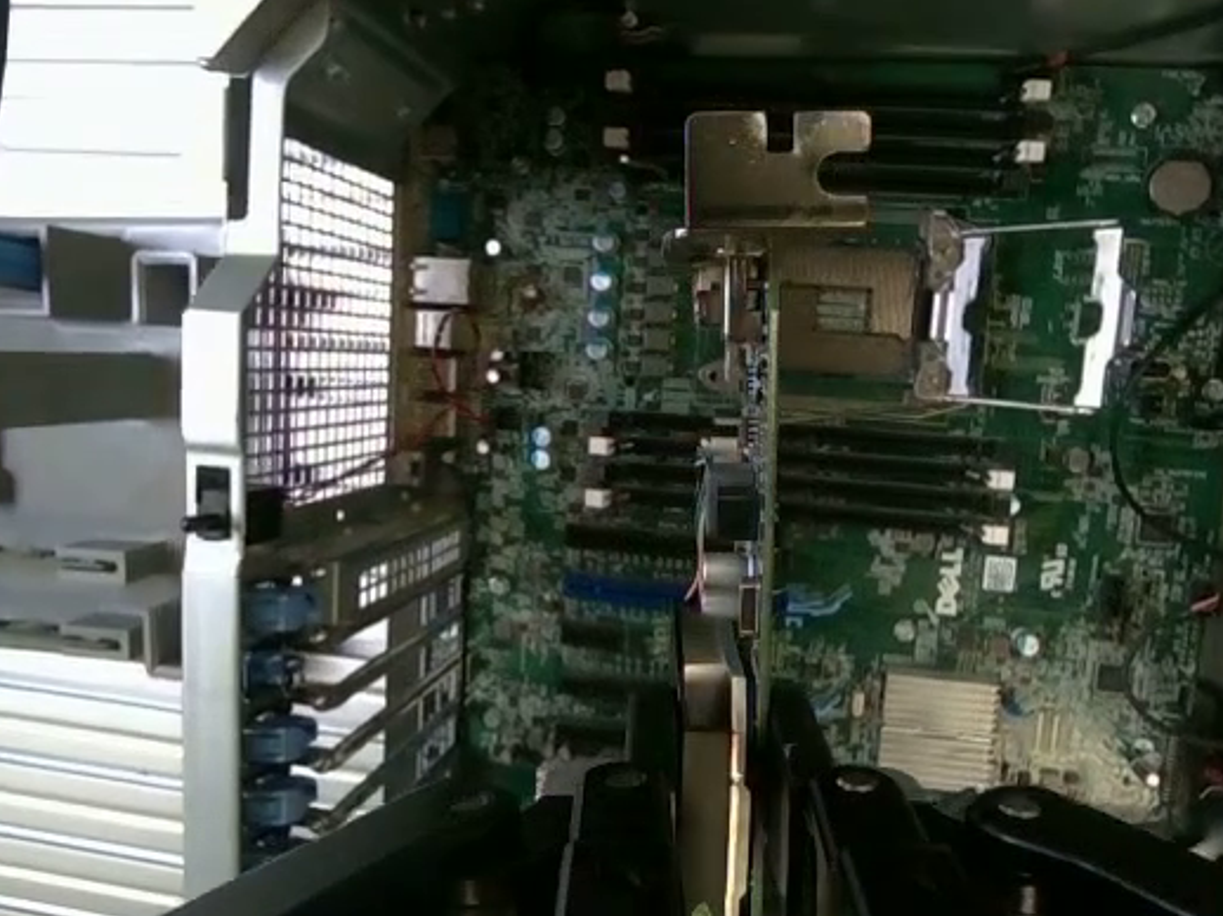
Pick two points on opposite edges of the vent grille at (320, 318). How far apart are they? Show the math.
Real size ≈ 10.8 cm
Edges: (317, 499), (324, 155)
Size in pixels = √((324 − 317)² + (499 − 155)²) = 344 px
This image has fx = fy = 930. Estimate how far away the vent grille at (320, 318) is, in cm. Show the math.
Distance from the camera = focal length × real size ÷ size in pixels = 930 × 10.8 ÷ 344 = 29.2 cm
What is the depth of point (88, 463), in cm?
43.3
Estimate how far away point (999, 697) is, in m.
0.352
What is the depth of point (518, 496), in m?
0.382
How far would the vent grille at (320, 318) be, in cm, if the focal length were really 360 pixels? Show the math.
Distance from the camera = focal length × real size ÷ size in pixels = 360 × 10.8 ÷ 344 = 11.3 cm
